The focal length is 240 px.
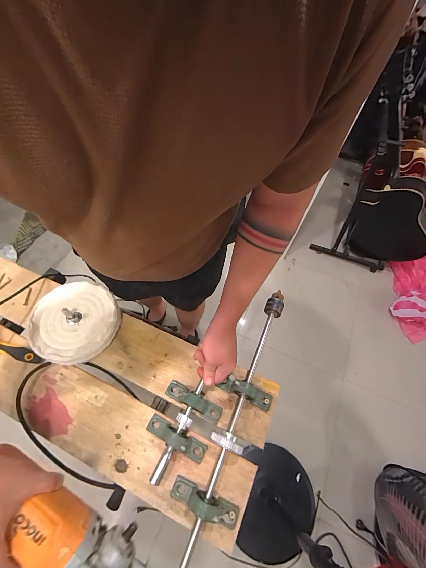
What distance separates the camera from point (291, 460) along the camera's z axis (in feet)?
3.657

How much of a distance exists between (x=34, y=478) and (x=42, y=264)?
161.8 centimetres

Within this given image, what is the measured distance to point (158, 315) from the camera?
4.641ft

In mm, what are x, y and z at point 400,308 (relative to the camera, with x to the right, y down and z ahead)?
(1095, 143, 1421)

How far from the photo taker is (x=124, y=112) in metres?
0.172

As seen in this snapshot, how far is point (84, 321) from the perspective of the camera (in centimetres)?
55.8

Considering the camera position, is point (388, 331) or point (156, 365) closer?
point (156, 365)

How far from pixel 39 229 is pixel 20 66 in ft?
6.122

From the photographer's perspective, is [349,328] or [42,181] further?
[349,328]

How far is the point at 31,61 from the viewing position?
0.487ft

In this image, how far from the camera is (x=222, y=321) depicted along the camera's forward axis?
47.9 centimetres

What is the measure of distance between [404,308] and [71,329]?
5.624 ft

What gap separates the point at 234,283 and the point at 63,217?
296 mm

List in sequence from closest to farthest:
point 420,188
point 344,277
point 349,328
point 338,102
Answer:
point 338,102
point 420,188
point 349,328
point 344,277

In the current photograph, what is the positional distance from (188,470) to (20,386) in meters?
0.383

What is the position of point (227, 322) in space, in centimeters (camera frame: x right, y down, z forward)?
(2.9, 7.5, 47.3)

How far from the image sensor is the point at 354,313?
1507mm

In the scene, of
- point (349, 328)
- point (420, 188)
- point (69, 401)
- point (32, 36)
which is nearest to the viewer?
point (32, 36)

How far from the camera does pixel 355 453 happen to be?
3.662ft

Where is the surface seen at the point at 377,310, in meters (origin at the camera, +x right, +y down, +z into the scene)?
(1.011, 0.161, 1.497)

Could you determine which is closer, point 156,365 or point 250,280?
point 250,280

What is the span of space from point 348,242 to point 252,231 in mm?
1433

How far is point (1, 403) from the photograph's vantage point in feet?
1.629
